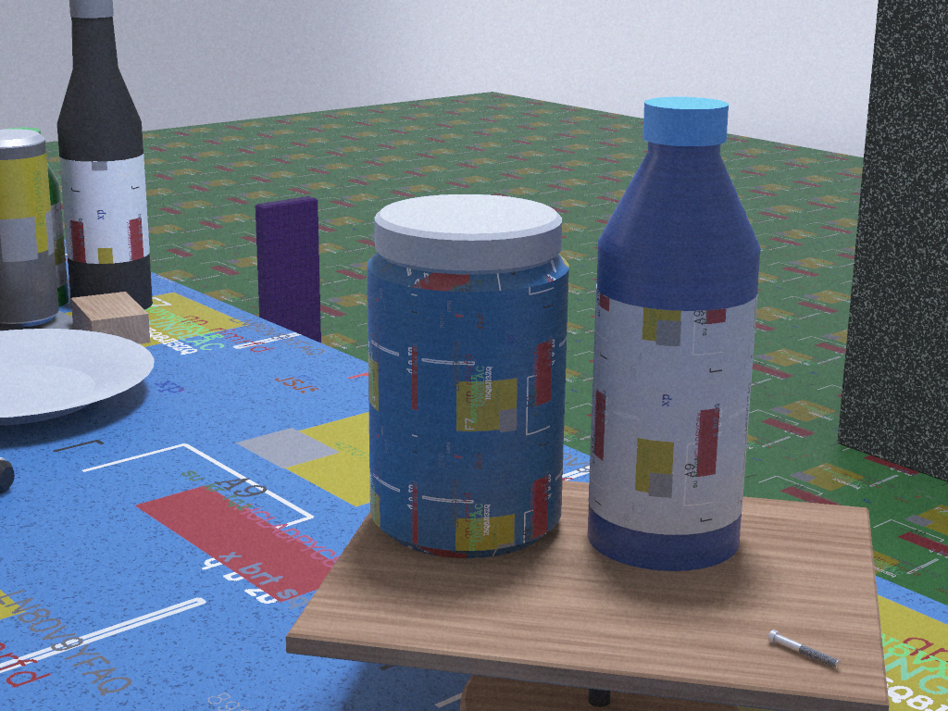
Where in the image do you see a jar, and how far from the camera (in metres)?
[467, 373], 0.536 metres

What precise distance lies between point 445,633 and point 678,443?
11.0 cm

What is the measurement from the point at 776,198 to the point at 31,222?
4141 millimetres

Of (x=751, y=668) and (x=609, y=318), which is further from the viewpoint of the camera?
(x=609, y=318)

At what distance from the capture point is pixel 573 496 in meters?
0.622

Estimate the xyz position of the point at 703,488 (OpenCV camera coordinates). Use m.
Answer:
(0.085, 0.049, 0.548)

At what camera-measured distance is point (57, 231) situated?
110.3cm

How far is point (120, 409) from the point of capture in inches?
35.73

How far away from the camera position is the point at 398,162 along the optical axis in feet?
17.972

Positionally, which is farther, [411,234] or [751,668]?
[411,234]

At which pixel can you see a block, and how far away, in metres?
[111, 316], 1.022 metres

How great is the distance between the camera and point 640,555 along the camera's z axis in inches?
21.96

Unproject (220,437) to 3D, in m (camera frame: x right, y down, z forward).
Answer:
(-0.148, 0.048, 0.865)

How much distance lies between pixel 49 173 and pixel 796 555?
0.712 meters

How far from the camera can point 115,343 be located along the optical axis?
973mm

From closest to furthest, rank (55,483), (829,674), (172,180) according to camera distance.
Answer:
(829,674) < (55,483) < (172,180)

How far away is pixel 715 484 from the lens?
0.550 meters

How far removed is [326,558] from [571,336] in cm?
277.0

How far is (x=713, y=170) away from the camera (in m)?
0.527
